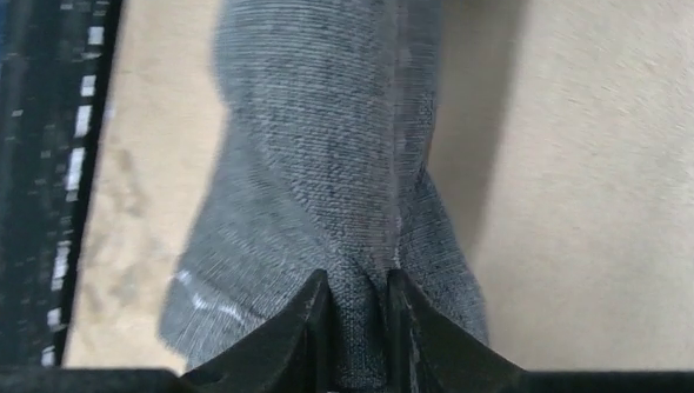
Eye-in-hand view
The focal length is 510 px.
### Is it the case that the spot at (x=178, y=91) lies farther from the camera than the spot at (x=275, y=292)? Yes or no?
Yes

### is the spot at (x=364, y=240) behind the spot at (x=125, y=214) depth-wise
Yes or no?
No

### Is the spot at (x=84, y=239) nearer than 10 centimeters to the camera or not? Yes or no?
No

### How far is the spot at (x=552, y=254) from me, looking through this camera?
14 centimeters

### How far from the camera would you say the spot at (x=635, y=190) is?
13 centimeters

